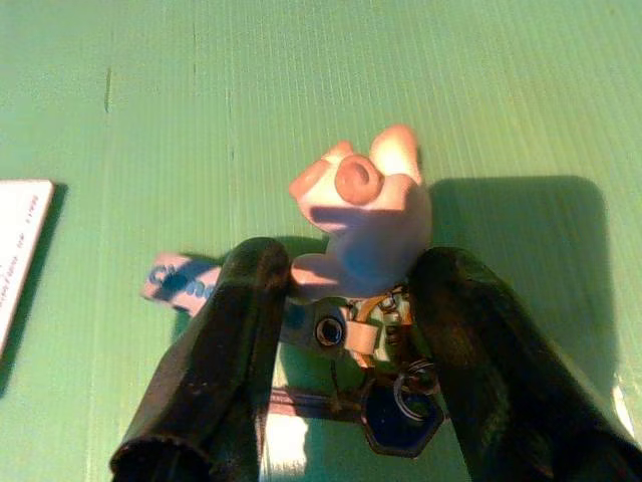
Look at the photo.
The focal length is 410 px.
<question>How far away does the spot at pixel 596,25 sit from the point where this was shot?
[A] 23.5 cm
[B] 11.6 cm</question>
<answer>[B]</answer>
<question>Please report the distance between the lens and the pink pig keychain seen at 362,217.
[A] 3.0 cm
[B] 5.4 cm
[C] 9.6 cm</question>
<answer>[C]</answer>
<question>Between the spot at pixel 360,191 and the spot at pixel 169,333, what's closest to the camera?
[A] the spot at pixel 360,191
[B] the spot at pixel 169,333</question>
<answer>[A]</answer>
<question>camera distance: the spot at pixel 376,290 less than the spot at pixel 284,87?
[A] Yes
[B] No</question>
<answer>[A]</answer>
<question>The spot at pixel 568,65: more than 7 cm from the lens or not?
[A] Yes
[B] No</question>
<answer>[A]</answer>
